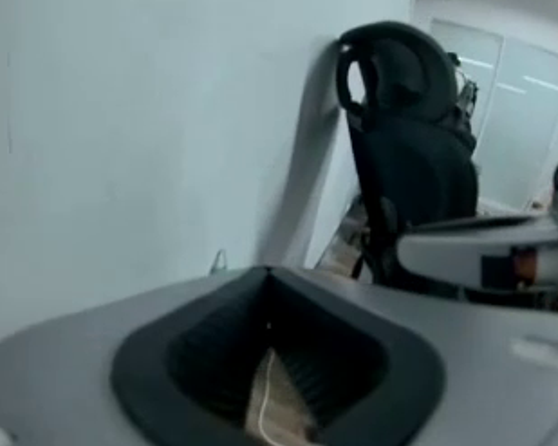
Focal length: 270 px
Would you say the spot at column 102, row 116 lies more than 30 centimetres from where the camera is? No
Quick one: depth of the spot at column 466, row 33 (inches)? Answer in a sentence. In camera coordinates, the spot at column 466, row 33 has a depth of 107.4 inches.
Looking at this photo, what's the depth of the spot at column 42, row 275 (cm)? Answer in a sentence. Seen from the camera, the spot at column 42, row 275 lies at a depth of 14.0 centimetres.
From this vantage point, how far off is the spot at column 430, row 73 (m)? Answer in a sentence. From the viewpoint of this photo, the spot at column 430, row 73 is 0.369 metres away.
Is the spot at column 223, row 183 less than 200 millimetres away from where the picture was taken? No
